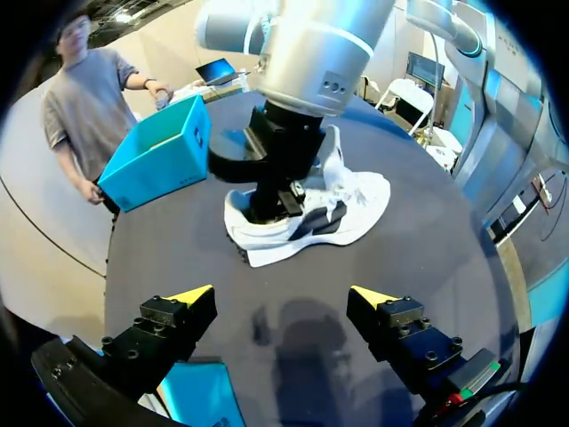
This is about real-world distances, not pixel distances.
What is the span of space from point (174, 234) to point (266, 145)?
30.8cm

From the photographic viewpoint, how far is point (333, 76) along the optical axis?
111 millimetres

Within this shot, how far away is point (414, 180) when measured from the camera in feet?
1.209

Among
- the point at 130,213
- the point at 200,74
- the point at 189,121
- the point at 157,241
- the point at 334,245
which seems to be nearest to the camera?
the point at 334,245

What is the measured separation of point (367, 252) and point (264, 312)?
0.638ft

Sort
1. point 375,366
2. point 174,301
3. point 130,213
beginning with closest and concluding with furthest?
point 174,301
point 375,366
point 130,213

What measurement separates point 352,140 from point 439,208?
0.294 meters

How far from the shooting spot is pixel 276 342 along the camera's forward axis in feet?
0.756

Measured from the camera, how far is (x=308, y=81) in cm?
11.4

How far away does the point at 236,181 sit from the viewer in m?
0.179

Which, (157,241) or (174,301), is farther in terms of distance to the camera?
(157,241)

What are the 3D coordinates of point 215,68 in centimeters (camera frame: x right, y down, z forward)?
(-65.9, -145.5, 132.4)

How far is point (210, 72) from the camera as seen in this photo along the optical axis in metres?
1.321

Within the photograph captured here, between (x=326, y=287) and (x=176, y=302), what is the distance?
0.241 m

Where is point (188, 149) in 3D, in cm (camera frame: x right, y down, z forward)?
(-21.1, -15.2, 36.5)

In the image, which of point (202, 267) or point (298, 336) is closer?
point (298, 336)

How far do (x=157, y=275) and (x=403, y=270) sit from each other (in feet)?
1.508

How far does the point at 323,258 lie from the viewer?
0.298 meters

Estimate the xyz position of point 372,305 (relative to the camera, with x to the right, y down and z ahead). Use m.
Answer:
(0.038, 0.037, 0.067)

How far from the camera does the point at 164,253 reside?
33.3 centimetres

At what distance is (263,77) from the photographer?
0.413ft

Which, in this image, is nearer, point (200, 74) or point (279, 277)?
point (279, 277)

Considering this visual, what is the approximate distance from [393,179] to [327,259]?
254 millimetres
